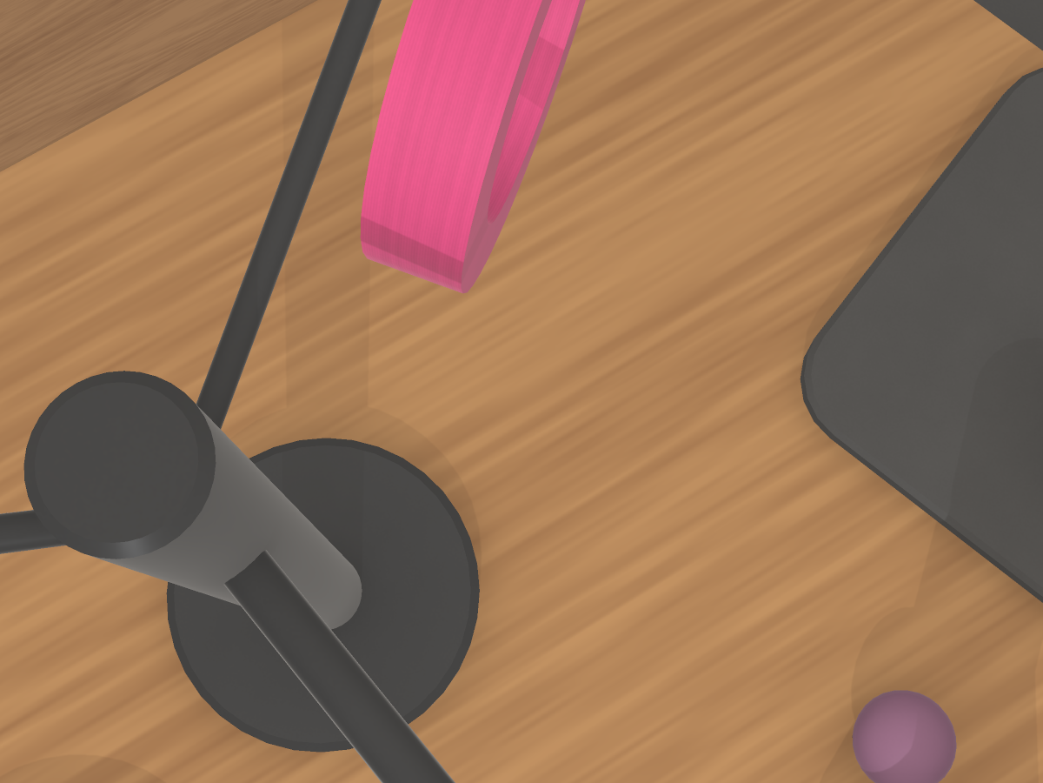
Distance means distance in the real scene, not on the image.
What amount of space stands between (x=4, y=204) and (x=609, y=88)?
223 mm

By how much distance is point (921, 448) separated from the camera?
0.51 m

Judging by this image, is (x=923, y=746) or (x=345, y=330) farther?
(x=345, y=330)

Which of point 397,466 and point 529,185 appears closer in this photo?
point 397,466

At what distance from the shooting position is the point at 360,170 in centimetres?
53.2

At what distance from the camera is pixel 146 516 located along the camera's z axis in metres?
0.20

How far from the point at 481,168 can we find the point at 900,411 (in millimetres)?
261

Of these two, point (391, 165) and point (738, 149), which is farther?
point (738, 149)

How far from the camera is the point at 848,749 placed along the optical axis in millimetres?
499

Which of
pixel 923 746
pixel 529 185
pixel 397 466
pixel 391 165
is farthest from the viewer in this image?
pixel 529 185

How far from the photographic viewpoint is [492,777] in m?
0.49

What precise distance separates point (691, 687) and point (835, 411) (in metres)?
0.11

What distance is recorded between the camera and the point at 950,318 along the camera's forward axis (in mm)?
520

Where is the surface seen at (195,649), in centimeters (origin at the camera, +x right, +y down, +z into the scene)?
(-10.8, 8.5, 48.4)

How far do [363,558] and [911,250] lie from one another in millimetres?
222

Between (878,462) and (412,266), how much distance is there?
0.24 meters

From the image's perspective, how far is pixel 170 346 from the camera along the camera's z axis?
1.696ft

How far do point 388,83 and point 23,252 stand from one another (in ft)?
0.90

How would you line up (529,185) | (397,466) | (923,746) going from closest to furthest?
(923,746)
(397,466)
(529,185)

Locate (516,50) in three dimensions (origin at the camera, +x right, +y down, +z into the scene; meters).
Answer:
(-0.001, -0.067, 0.289)

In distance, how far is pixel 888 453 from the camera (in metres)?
0.51

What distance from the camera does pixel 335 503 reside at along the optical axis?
49.5 cm

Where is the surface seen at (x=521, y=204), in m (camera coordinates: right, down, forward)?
(0.000, -0.068, 0.532)
